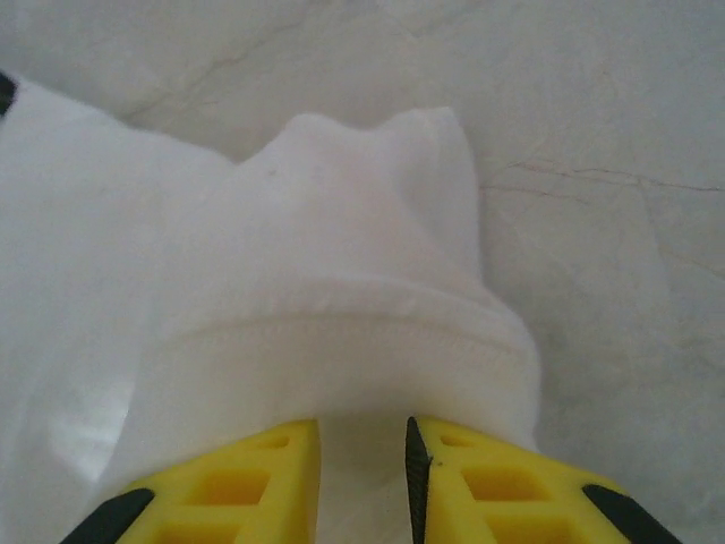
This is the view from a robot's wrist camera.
1. What's the distance from my viewpoint to the point at <455, 95>?
about 12.6cm
2. Please tell me the depth of the point at <256, 87> as seen from the camera.
about 15.1cm
3. What's the straight distance from the point at <425, 359> over to the point at <455, 95>?
about 7.6cm
4. Depth of the point at <416, 289> from the viewer?
about 10.5cm
5. Tell me the distance from the viewpoint to the point at <556, 325>.
about 11.1cm
6. The point at <425, 359> is how far from the camera?
about 10.1cm
